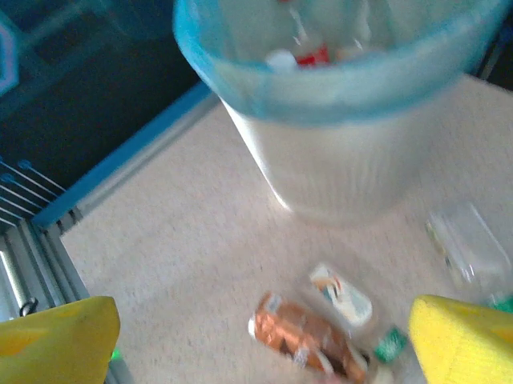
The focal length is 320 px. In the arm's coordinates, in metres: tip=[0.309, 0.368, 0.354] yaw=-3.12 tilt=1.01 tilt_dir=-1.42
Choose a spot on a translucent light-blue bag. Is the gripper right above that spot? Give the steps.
Translucent light-blue bag: pixel (441, 36)
Going straight down, the gripper lands at: (318, 361)
Gap right in the picture ≈ 0.103 m
Gap up in the picture ≈ 0.158 m
Picture right, in the arm's axes = (cos(yaw), sin(yaw)) = (cos(-3.12), sin(-3.12)) = (-1.000, -0.022)
Picture up, in the arm's axes = (-sin(yaw), cos(yaw)) = (0.022, -1.000)
Move = gap right × picture right + gap up × picture up = 0.103 × (-1.000, -0.022) + 0.158 × (0.022, -1.000) = (-0.100, -0.160) m
Target = tip + move = (0.309, 0.368) + (-0.100, -0.160) = (0.209, 0.208) m
Distance to move = √((-0.100)² + (-0.160)²) = 0.189 m
Lined up (within 0.02 m)? 0.189 ≥ 0.02, so no
